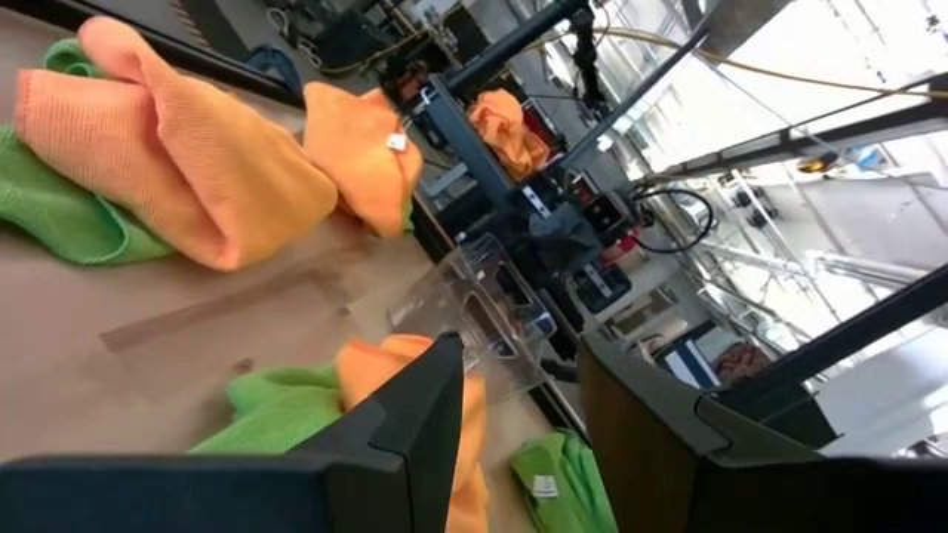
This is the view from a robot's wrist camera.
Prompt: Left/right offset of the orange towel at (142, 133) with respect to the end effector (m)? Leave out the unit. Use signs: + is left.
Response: +0.202

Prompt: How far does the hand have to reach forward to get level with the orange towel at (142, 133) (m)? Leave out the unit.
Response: 0.184

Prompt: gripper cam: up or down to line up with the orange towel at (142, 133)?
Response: up

